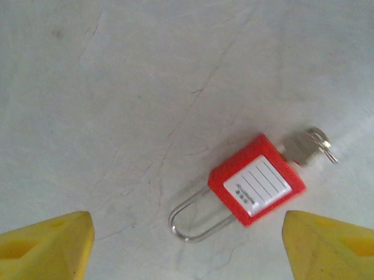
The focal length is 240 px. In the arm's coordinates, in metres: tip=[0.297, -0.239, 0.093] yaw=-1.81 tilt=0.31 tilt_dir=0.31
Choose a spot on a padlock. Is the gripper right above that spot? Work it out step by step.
Padlock: at (256, 180)
Spot straight below the gripper: (204, 162)
Gap right in the picture ≈ 0.032 m
Gap up in the picture ≈ -0.002 m
Picture right, in the arm's axes = (cos(yaw), sin(yaw)) = (cos(-1.81), sin(-1.81)) = (-0.237, -0.972)
Picture up, in the arm's axes = (-sin(yaw), cos(yaw)) = (0.972, -0.237)
Move = gap right × picture right + gap up × picture up = 0.032 × (-0.237, -0.972) + (-0.002) × (0.972, -0.237) = (-0.010, -0.031) m
Goal = tip + move = (0.297, -0.239) + (-0.010, -0.031) = (0.287, -0.270) m
Distance to move = √((-0.010)² + (-0.031)²) = 0.033 m
Lined up (within 0.02 m)? 0.033 ≥ 0.02, so no
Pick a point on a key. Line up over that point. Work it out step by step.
Key: at (309, 147)
Spot straight below the gripper: (204, 162)
Gap right in the picture ≈ 0.062 m
Gap up in the picture ≈ 0.017 m
Picture right, in the arm's axes = (cos(yaw), sin(yaw)) = (cos(-1.81), sin(-1.81)) = (-0.237, -0.972)
Picture up, in the arm's axes = (-sin(yaw), cos(yaw)) = (0.972, -0.237)
Move = gap right × picture right + gap up × picture up = 0.062 × (-0.237, -0.972) + 0.017 × (0.972, -0.237) = (0.002, -0.064) m
Goal = tip + move = (0.297, -0.239) + (0.002, -0.064) = (0.299, -0.303) m
Distance to move = √(0.002² + (-0.064)²) = 0.064 m
Lined up before moving (within 0.02 m)? 0.064 ≥ 0.02, so no
